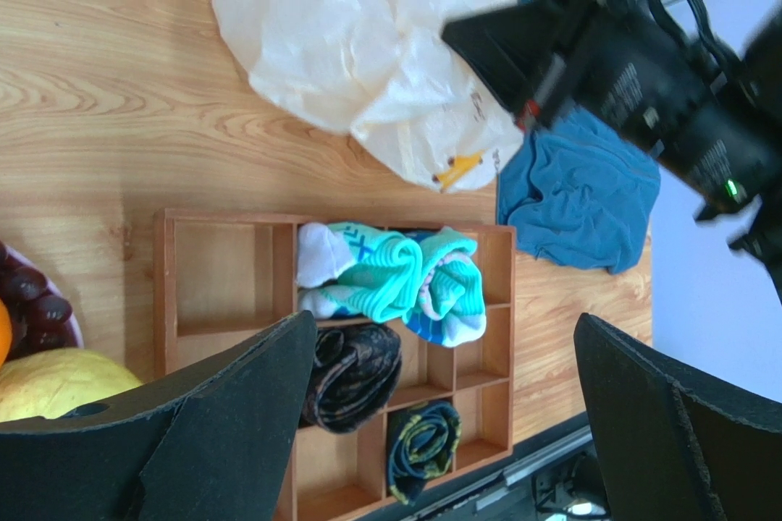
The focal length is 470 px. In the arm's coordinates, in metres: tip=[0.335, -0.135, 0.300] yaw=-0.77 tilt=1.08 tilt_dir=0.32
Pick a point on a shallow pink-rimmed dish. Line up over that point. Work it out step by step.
Shallow pink-rimmed dish: at (17, 255)
Where the gripper would land: (210, 293)
Offset right in the picture ~ -0.113 m
Offset up in the picture ~ 0.026 m
Picture right, in the arm's axes = (cos(yaw), sin(yaw)) = (cos(-0.77), sin(-0.77)) = (0.718, -0.696)
Picture up, in the arm's axes = (-sin(yaw), cos(yaw)) = (0.696, 0.718)
Move = offset right * picture right + offset up * picture up = -0.113 * (0.718, -0.696) + 0.026 * (0.696, 0.718) = (-0.063, 0.097) m
Goal = tip + move = (0.335, -0.135) + (-0.063, 0.097) = (0.272, -0.038) m
Length of the move = sqrt((-0.063)**2 + 0.097**2) = 0.116 m
Already lined up (within 0.02 m)? 0.116 >= 0.02, so no
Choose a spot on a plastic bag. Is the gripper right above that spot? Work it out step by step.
Plastic bag: at (348, 60)
Where the gripper would land: (210, 293)
Offset right in the picture ~ 0.045 m
Offset up in the picture ~ 0.151 m
Picture right, in the arm's axes = (cos(yaw), sin(yaw)) = (cos(-0.77), sin(-0.77)) = (0.718, -0.696)
Picture up, in the arm's axes = (-sin(yaw), cos(yaw)) = (0.696, 0.718)
Move = offset right * picture right + offset up * picture up = 0.045 * (0.718, -0.696) + 0.151 * (0.696, 0.718) = (0.137, 0.077) m
Goal = tip + move = (0.335, -0.135) + (0.137, 0.077) = (0.472, -0.058) m
Length of the move = sqrt(0.137**2 + 0.077**2) = 0.157 m
Lined up (within 0.02 m)? 0.157 >= 0.02, so no
